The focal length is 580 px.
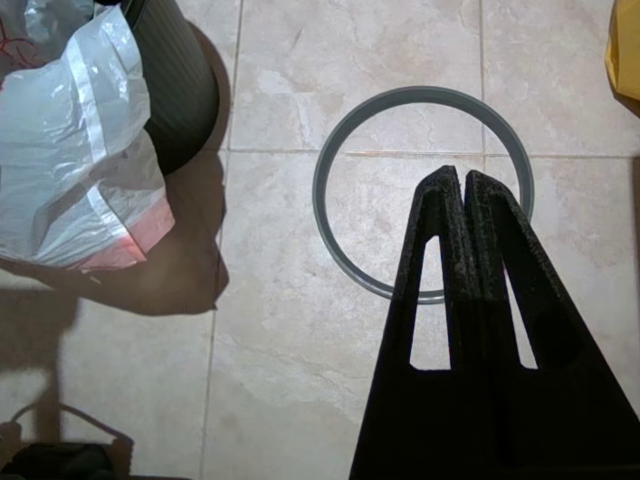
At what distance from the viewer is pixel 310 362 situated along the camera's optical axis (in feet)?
2.131

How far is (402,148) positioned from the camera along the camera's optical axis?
67.4 cm

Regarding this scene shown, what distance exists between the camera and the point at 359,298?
2.144 feet

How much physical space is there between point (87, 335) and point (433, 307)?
0.381m

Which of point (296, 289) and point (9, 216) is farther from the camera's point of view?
point (296, 289)

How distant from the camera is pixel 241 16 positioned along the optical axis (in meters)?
0.727

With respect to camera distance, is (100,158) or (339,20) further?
(339,20)

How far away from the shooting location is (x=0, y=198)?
1.459ft

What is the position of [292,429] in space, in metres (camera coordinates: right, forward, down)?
(-0.026, 0.640, 0.201)

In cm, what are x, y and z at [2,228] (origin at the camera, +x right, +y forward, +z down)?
(-22.2, 45.3, -0.9)

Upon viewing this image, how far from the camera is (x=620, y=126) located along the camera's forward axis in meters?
0.640

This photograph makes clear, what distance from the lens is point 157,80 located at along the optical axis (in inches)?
22.91

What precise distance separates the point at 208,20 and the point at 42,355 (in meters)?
0.430

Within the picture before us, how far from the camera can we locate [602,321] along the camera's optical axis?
61.2 centimetres

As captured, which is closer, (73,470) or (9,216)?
(9,216)

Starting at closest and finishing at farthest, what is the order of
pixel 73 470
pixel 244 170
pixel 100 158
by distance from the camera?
pixel 100 158
pixel 73 470
pixel 244 170

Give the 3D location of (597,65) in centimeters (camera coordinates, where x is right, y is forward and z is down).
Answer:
(33.6, 65.5, -21.3)

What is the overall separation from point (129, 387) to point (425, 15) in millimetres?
546

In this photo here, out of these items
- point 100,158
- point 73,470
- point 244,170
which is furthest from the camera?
point 244,170

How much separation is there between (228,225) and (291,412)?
21.8 centimetres

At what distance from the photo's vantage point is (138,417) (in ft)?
2.188

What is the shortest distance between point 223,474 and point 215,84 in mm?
437

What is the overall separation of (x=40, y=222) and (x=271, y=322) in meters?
0.278
